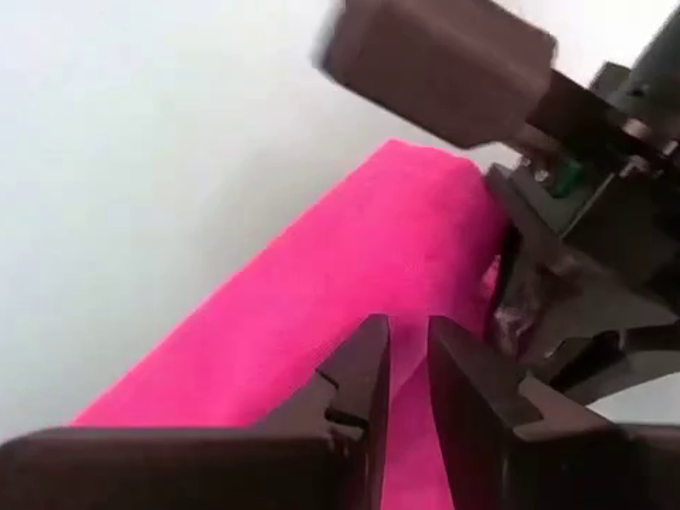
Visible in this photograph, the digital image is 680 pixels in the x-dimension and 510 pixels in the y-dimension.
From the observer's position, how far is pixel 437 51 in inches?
3.25

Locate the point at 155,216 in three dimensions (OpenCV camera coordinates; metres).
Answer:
(-0.060, -0.013, 0.153)

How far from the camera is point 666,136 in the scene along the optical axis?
0.301 feet

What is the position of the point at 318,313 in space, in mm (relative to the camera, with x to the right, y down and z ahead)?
(-5, 13, 106)

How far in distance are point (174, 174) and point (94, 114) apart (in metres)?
0.036

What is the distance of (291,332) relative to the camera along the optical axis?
103 mm

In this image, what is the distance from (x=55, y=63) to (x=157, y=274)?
0.089 m

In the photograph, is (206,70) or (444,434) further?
(206,70)

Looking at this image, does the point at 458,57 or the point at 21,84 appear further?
the point at 21,84

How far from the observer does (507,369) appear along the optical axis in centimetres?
7.3

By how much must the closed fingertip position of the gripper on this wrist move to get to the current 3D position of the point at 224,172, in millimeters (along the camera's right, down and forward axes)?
(-55, -48, 54)

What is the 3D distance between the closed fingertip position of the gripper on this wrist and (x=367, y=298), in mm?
12

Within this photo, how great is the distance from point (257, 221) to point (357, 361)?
0.091m

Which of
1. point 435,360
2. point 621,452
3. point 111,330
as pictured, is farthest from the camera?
point 111,330

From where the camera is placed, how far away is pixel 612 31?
220 millimetres

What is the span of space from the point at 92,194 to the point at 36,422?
0.230ft

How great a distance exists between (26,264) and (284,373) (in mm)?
96

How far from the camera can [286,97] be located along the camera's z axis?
6.97 inches

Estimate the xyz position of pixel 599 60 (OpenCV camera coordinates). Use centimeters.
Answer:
(12.4, -9.3, 21.2)

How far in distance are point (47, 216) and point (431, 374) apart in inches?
5.04

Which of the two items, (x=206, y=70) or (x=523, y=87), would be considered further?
(x=206, y=70)

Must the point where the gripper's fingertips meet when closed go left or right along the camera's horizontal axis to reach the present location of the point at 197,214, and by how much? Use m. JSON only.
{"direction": "left", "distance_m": 0.063}

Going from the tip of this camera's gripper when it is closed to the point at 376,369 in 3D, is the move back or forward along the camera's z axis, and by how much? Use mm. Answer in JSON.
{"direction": "back", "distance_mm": 34}

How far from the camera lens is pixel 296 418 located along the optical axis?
60 millimetres

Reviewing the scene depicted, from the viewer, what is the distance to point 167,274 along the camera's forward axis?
14.7cm

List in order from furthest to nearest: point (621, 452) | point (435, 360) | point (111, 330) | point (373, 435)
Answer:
point (111, 330) → point (435, 360) → point (373, 435) → point (621, 452)

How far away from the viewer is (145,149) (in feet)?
0.526
